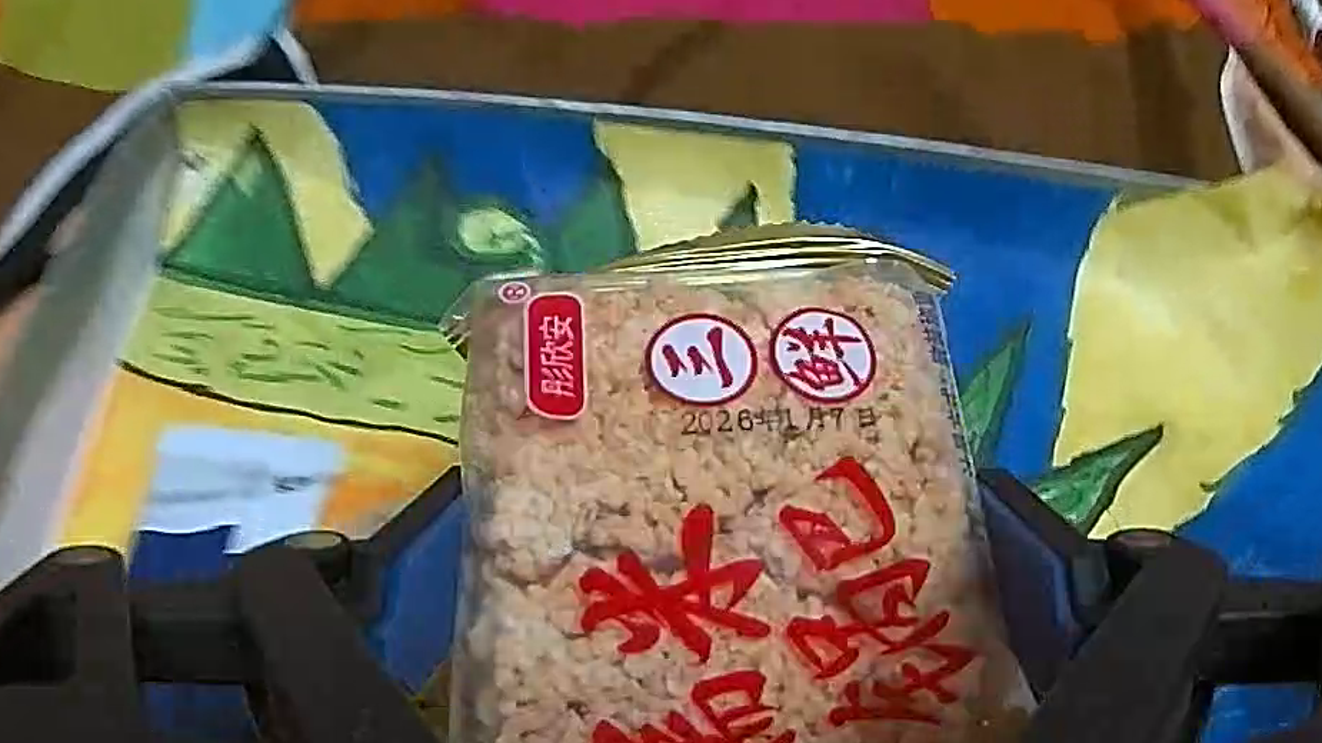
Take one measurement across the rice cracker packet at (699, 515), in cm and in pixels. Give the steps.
Physical size: about 6.4 cm
Edge pixels: (469, 520), (981, 510)
Size in the image = sqrt((981 - 469)^2 + (520 - 510)^2) = 512 px
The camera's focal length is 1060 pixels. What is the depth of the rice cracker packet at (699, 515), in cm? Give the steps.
Depth = focal length * physical size / size in the image = 1060 * 6.4 / 512 = 13.2 cm
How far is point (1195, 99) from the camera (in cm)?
34.4
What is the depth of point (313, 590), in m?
0.09
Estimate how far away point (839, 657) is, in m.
0.12
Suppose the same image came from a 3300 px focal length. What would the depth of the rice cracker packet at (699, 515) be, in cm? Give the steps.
Depth = focal length * physical size / size in the image = 3300 * 6.4 / 512 = 41.2 cm
